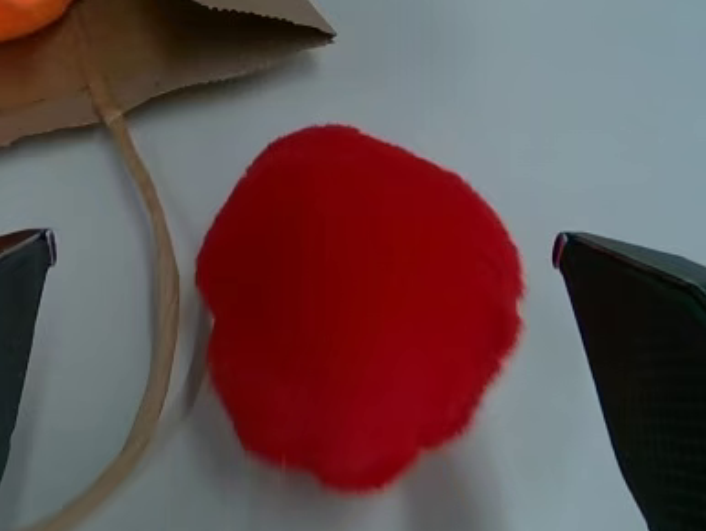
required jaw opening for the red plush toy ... 0.053 m.
